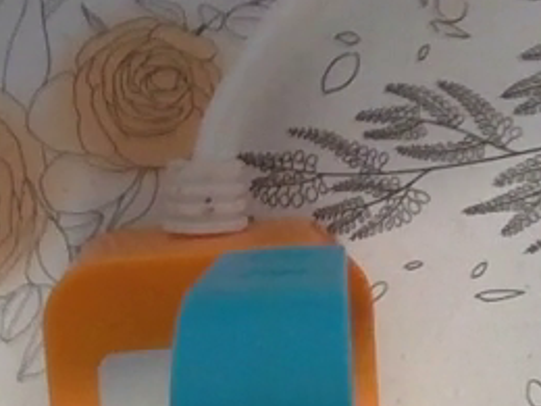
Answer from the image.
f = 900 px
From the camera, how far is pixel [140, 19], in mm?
158mm

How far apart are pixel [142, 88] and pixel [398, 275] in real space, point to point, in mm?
57mm

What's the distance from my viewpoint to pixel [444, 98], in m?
0.163m

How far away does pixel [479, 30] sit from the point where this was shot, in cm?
16.2cm

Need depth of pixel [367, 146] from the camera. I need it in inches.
6.4in

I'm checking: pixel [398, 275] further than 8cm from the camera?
Yes

